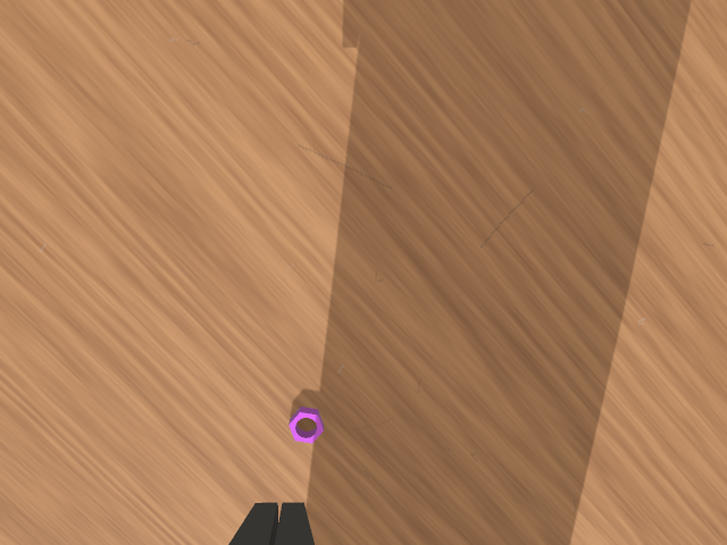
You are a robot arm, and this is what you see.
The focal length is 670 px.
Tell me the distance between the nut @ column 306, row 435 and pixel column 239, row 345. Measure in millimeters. 36 mm
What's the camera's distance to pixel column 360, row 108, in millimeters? 198 mm
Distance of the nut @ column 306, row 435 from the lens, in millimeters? 212 mm
